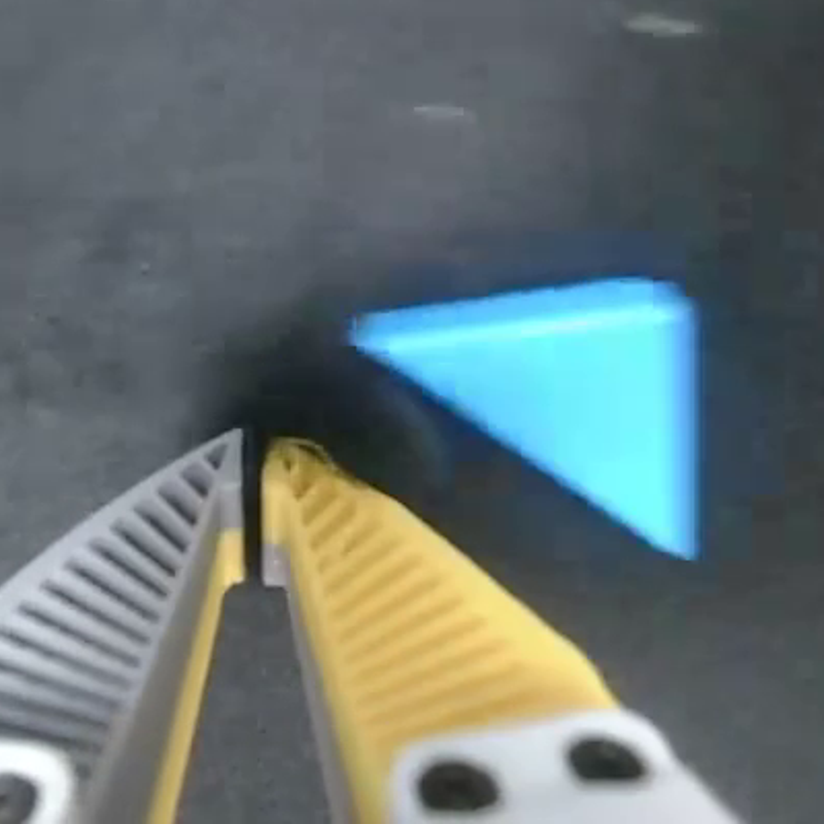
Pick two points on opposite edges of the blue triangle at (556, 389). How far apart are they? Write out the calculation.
Actual size ~ 2.8 cm
Edge pixels: (515, 452), (632, 278)
Size in pixels = sqrt((632 - 515)**2 + (452 - 278)**2) = 210 px
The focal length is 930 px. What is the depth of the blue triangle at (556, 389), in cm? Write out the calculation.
Distance from the camera = focal length * actual size / size in pixels = 930 * 2.8 / 210 = 12.4 cm
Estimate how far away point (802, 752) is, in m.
0.148
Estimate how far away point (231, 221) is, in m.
0.116
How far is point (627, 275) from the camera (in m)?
0.117
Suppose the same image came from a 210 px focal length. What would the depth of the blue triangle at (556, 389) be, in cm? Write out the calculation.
Distance from the camera = focal length * actual size / size in pixels = 210 * 2.8 / 210 = 2.8 cm
